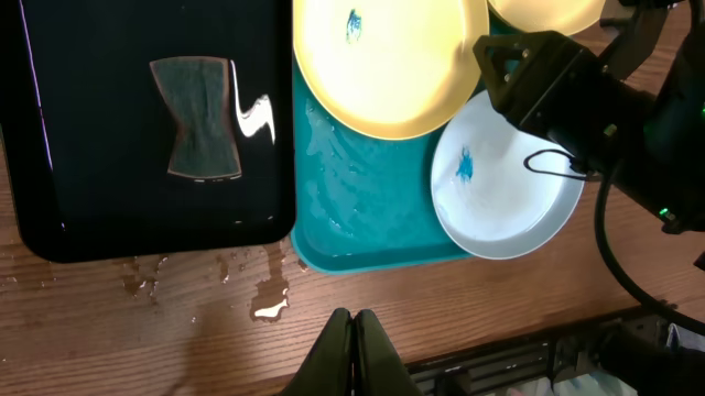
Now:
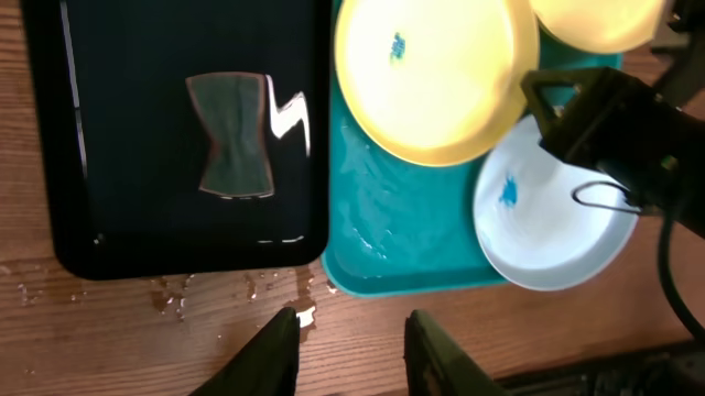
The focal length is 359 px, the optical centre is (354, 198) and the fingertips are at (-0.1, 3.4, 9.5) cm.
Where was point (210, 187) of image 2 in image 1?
[178, 169]
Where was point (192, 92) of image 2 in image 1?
[155, 76]
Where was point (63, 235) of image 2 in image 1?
[28, 221]
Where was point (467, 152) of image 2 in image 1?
[428, 125]
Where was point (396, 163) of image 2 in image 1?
[360, 144]
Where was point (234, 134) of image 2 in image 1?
[200, 116]
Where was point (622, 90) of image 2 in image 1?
[573, 60]
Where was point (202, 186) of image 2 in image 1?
[170, 169]
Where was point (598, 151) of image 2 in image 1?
[549, 118]
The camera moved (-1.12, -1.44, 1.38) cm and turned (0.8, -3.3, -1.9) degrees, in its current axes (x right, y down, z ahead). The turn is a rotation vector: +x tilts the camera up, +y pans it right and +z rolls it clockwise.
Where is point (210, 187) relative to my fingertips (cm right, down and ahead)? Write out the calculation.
Same point in image 1: (178, 169)
Lens distortion: small
Without the rotation = (178, 169) rotated by (-0.8, 3.3, 1.9) degrees = (204, 169)
Disparity in y = 169 - 187 = -18 px
Pixels from centre = 169 - 198 = -29 px
Depth = (focal length * move down - pixels from centre * move ahead) / disparity = (359 * (-1.44) - (-29) * 1.38) / (-18) = (-516.96 - (-40.02)) / (-18) = -476.94 / (-18) = 26.5 cm
Right of the camera = (x - centre x) * depth / focal length = (210 - 354) * 26.5 / 359 = -10.6 cm
Down from the camera = (y - centre y) * depth / focal length = (187 - 198) * 26.5 / 359 = -0.8 cm
Offset = (right, down, depth) - fingertips = (-10.6, -0.8, 26.5) - (-0.1, 3.4, 9.5) = (-10.5, -4.2, 17.0) cm
Would closing now pinch that exact spot? no
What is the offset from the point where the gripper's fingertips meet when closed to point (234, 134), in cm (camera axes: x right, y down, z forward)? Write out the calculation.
Same point in image 1: (200, 116)
Lens distortion: small
Without the rotation = (200, 116) rotated by (-0.8, 3.3, 1.9) degrees = (227, 118)
Disparity in y = 118 - 134 = -16 px
Pixels from centre = 118 - 198 = -80 px
Depth = (focal length * move down - pixels from centre * move ahead) / disparity = (359 * (-1.44) - (-80) * 1.38) / (-16) = (-516.96 - (-110.4)) / (-16) = -406.56 / (-16) = 25.4 cm
Right of the camera = (x - centre x) * depth / focal length = (234 - 354) * 25.4 / 359 = -8.5 cm
Down from the camera = (y - centre y) * depth / focal length = (134 - 198) * 25.4 / 359 = -4.5 cm
Offset = (right, down, depth) - fingertips = (-8.5, -4.5, 25.4) - (-0.1, 3.4, 9.5) = (-8.4, -7.9, 15.9) cm
Would closing now pinch that exact spot? no
